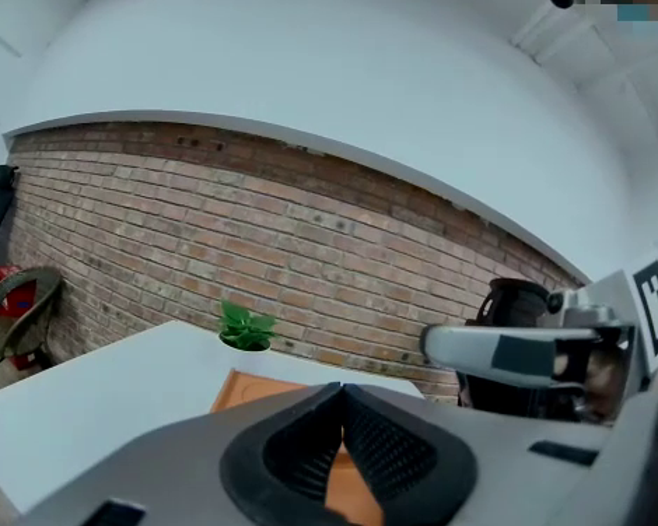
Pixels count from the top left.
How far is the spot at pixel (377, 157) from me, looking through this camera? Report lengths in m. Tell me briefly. From the viewpoint of this photo, the spot at pixel (377, 157) is 0.656 m away.
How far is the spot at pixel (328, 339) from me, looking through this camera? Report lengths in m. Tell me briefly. From the viewpoint of this photo, the spot at pixel (328, 339) is 0.750 m away.
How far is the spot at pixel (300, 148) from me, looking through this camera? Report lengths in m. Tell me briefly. From the viewpoint of this photo, the spot at pixel (300, 148) is 0.756 m away.
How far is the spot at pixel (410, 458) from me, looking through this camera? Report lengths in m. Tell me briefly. From the viewpoint of this photo, the spot at pixel (410, 458) is 0.052 m away.
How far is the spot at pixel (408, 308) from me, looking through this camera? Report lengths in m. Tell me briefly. From the viewpoint of this photo, the spot at pixel (408, 308) is 0.776 m away.
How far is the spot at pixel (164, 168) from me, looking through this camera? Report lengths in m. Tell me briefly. From the viewpoint of this photo, the spot at pixel (164, 168) is 0.723 m away.
